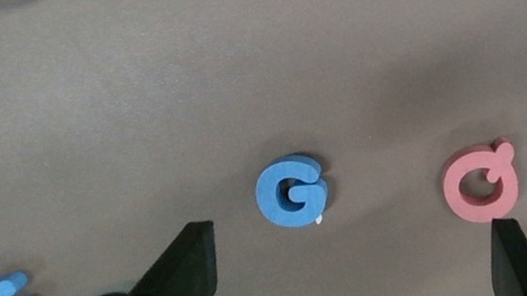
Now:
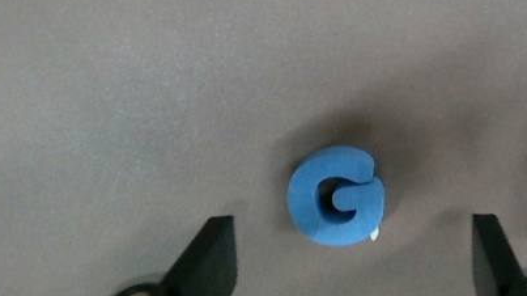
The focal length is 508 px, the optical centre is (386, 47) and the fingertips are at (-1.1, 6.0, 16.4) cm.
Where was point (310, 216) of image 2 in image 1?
[271, 205]
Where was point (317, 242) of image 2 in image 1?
[276, 224]
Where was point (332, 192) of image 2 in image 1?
[288, 188]
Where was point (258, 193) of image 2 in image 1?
[234, 185]
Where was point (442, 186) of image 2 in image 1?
[369, 187]
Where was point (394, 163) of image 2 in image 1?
[335, 168]
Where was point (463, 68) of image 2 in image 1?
[390, 102]
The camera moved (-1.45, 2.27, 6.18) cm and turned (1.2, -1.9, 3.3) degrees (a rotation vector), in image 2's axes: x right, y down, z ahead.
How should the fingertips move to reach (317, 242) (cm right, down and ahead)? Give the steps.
Same point in image 1: (276, 224)
Lens distortion: small, but the point shifts too little to triangulate reliably
Depth by eye ≈ 17.4 cm
Right of the camera = (x − centre x) × depth / focal length = (317 − 386) × 17.4 / 508 = -2.4 cm
Down from the camera = (y − centre y) × depth / focal length = (242 − 47) × 17.4 / 508 = 6.7 cm
Offset = (right, down, depth) − fingertips = (-2.4, 6.7, 17.4) − (-1.1, 6.0, 16.4) = (-1.3, 0.7, 1.0) cm
Would closing now pinch that exact spot? maybe
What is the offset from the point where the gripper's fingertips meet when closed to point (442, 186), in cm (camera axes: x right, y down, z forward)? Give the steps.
Same point in image 1: (369, 187)
Lens distortion: small
Corrected for the turn = (369, 187) rotated by (-1.2, 1.9, -3.3) degrees = (394, 199)
Shift in x = 394 − 442 = -48 px
Pixels from centre = 394 − 386 = 8 px
Depth = (focal length × move right − pixels from centre × move ahead) / shift = (508 × (-1.45) − 8 × 6.18) / (-48) = (-736.6 − 49.44) / (-48) = -786.04 / (-48) = 16.4 cm
Right of the camera = (x − centre x) × depth / focal length = (442 − 386) × 16.4 / 508 = 1.8 cm
Down from the camera = (y − centre y) × depth / focal length = (186 − 47) × 16.4 / 508 = 4.5 cm
Offset = (right, down, depth) − fingertips = (1.8, 4.5, 16.4) − (-1.1, 6.0, 16.4) = (2.9, -1.5, 0.0) cm
Would closing now pinch that exact spot? maybe
